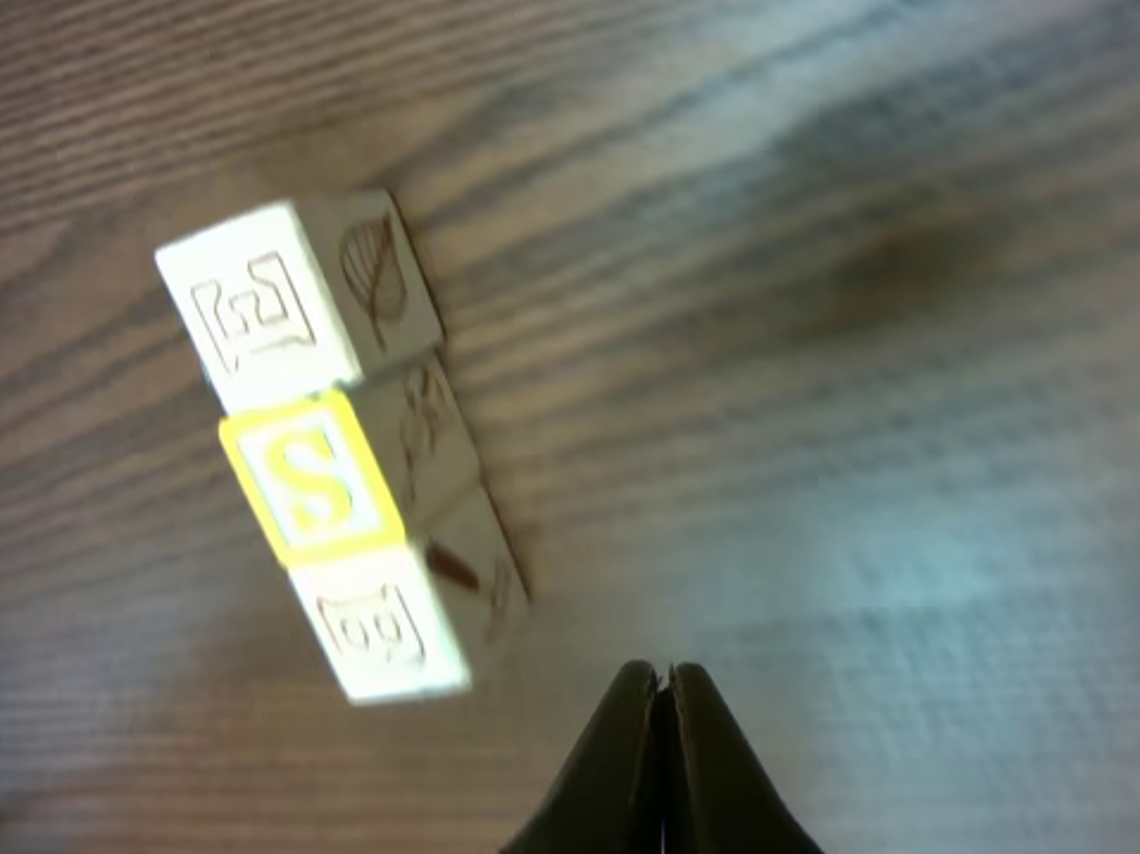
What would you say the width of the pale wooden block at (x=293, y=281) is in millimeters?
40 mm.
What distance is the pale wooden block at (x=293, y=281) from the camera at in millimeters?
123 mm.
